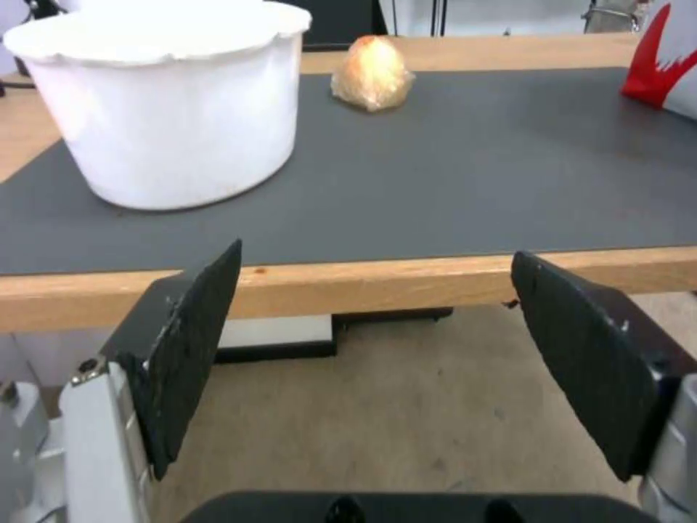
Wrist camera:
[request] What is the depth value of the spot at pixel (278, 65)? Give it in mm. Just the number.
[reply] 283
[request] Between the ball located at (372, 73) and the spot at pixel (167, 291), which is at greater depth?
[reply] ball located at (372, 73)
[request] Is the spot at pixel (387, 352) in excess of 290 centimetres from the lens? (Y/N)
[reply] N.
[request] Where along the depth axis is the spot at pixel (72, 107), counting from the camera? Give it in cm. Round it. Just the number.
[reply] 25
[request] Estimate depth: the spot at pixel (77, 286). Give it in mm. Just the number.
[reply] 233
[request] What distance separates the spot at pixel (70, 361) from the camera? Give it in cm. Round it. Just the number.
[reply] 112
